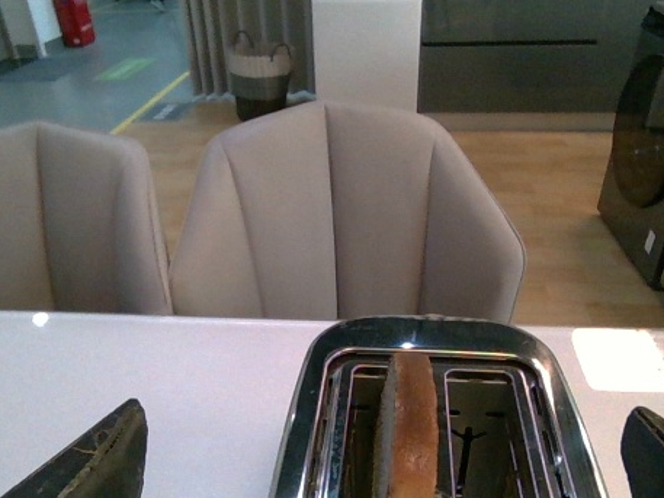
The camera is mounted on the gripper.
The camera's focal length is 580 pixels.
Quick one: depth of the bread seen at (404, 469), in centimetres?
22.5 cm.
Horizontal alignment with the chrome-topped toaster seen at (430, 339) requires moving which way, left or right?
Right.
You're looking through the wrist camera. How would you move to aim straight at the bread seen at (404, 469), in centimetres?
1.9 cm to the right, 10.2 cm down.
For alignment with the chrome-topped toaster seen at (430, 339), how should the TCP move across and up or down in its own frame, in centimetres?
5.0 cm to the right, 13.2 cm down.
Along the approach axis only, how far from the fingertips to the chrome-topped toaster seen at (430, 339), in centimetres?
21.7 cm.
